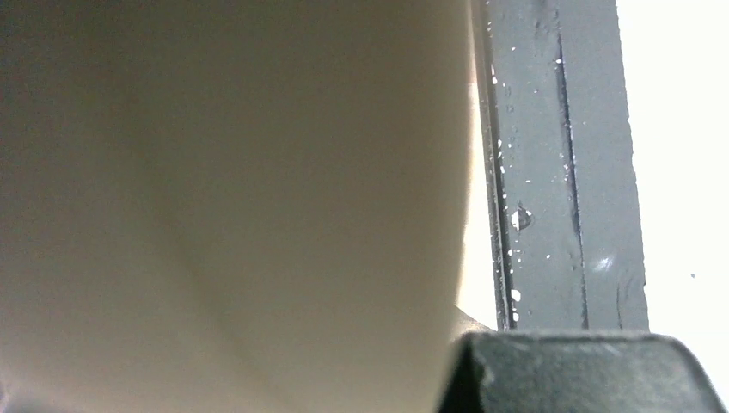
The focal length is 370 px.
Is pixel (665, 48) further away from the camera than pixel (693, 387)? Answer: yep
What distance separates pixel (529, 17) from the camera? Answer: about 0.323 m
In the actual world, pixel (599, 290) is how far from pixel (658, 329)? Answer: about 0.061 m
Depth estimate for pixel (484, 252), please. Answer: about 0.318 m
If I'm looking through this camera, how far away is pixel (599, 290)? Answer: about 0.311 m
